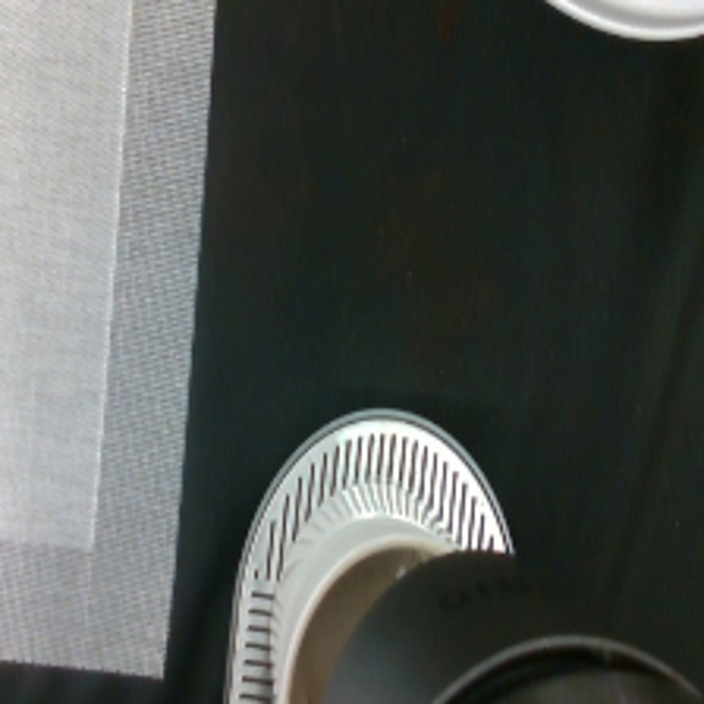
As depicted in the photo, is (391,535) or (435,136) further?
(435,136)

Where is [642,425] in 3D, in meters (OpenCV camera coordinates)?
(0.157, 0.027, 0.438)

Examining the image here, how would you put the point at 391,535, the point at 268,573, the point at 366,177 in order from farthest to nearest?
1. the point at 366,177
2. the point at 268,573
3. the point at 391,535

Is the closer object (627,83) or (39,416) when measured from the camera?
(39,416)

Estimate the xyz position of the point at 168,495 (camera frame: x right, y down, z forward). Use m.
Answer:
(-0.103, 0.050, 0.407)

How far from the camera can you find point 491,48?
42.7 centimetres

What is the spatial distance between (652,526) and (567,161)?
0.476 ft

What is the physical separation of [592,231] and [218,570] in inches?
9.45

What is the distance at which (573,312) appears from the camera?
433mm

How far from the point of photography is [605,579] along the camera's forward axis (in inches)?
17.14

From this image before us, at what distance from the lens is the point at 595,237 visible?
43.5 centimetres

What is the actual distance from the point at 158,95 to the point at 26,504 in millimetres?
156

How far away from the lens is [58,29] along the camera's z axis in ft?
1.312

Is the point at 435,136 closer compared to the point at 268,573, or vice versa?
the point at 268,573

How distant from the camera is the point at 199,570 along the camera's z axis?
1.338 ft

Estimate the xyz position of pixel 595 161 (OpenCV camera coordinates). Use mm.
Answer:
(130, -71, 435)

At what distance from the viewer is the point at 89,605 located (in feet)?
1.320

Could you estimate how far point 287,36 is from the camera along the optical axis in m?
0.414

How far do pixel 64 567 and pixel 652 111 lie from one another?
35.8 cm

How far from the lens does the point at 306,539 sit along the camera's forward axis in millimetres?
378

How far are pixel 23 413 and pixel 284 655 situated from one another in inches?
6.79

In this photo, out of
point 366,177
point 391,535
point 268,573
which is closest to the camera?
point 391,535

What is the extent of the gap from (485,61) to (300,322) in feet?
0.460
